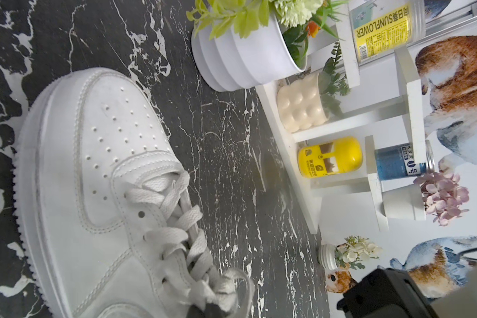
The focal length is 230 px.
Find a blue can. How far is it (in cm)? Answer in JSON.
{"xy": [394, 159], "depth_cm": 45.1}
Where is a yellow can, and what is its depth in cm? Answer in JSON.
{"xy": [335, 157], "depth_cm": 49.0}
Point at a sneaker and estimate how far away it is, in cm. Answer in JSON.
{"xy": [122, 267], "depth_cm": 12.8}
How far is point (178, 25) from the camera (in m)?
0.29
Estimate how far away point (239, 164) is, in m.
0.36
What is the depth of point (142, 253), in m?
0.13
